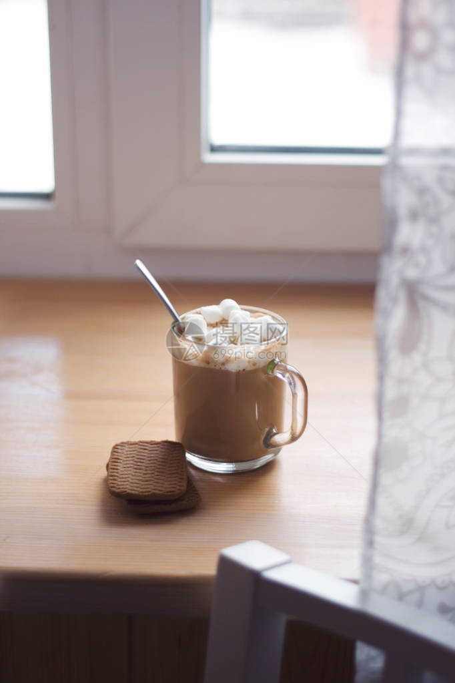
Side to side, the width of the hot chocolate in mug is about 121 millimetres.
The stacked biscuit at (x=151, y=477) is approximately 54 millimetres in width.
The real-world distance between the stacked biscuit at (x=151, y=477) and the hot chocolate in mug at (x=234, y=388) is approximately 83 millimetres.
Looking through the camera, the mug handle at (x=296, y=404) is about 809 millimetres away.
